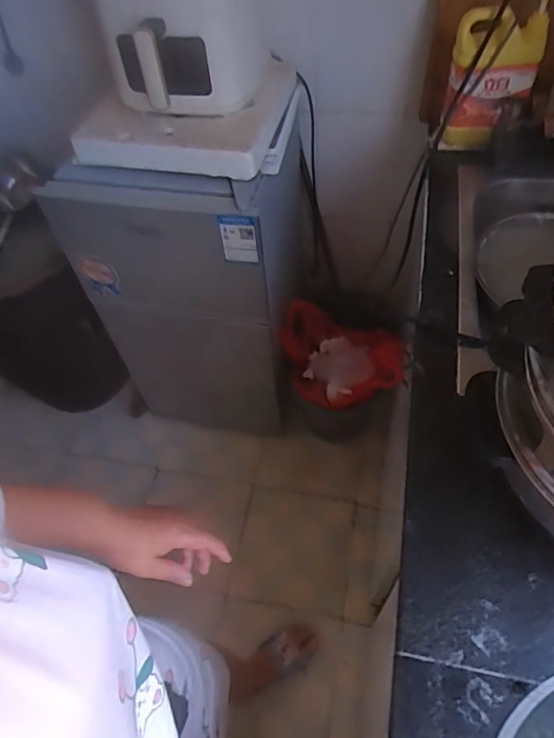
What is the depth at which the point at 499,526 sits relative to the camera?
57.4 centimetres

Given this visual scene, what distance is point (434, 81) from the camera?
106.6 cm

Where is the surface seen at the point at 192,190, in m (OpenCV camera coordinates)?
(-0.151, -0.318, 0.889)

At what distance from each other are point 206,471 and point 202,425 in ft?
0.459

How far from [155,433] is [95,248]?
0.719m

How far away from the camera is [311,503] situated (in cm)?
139.3

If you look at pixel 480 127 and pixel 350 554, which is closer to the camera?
pixel 480 127

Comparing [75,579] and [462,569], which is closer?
[75,579]

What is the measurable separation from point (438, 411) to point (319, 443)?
30.48 inches

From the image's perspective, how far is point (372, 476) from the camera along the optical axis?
134.8 cm

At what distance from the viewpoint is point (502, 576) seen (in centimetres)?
54.5

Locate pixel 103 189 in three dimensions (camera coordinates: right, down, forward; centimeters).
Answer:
(-32.3, -33.4, 93.1)

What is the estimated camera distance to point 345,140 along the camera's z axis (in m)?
1.227

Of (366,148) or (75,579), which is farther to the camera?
(366,148)

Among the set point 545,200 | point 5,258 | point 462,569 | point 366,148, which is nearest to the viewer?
point 462,569

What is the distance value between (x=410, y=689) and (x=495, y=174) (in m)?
0.848

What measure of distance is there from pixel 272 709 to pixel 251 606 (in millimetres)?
220

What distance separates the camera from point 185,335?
1.225m

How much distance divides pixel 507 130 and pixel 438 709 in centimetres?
93.3

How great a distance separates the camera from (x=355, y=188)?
1.348m

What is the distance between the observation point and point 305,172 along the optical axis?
4.302ft

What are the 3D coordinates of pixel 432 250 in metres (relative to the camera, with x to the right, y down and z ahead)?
(0.263, -0.200, 0.842)

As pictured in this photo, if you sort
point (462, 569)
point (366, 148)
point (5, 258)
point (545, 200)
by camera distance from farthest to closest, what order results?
point (366, 148)
point (5, 258)
point (545, 200)
point (462, 569)
